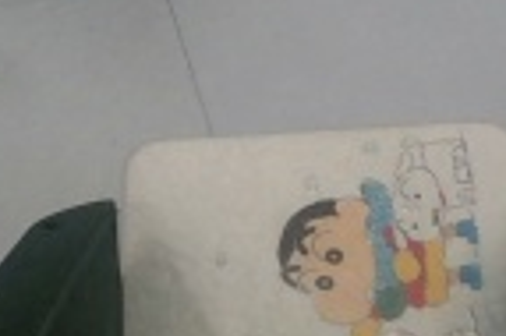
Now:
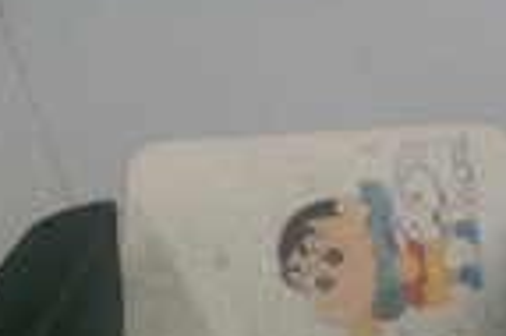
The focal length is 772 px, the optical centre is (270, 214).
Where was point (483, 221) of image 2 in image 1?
moved
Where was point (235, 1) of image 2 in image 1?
[467, 43]
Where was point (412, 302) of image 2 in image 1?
moved
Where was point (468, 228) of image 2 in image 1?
moved
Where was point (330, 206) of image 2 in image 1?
moved
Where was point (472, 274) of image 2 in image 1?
moved
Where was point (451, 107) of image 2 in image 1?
out of view
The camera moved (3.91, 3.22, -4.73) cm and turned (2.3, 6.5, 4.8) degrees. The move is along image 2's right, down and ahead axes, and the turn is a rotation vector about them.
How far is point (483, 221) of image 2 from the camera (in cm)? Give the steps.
Same point in image 1: it moved, so can't triangulate
Depth by eye ~ 9.3 cm
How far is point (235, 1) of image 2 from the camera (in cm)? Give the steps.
Same point in image 1: (467, 43)
Lens distortion: small
Corrected for the turn = (467, 43) rotated by (-2.3, -6.5, -4.8) degrees = (362, 67)
Shift in x = 362 - 235 = 127 px
Pixels from centre = 362 - 270 = 92 px
Depth = (focal length * move right - pixels from centre * move ahead) / shift = (772 * 3.91 - 92 * (-4.73)) / 127 = (3018.52 - (-435.16)) / 127 = 3453.68 / 127 = 27.2 cm
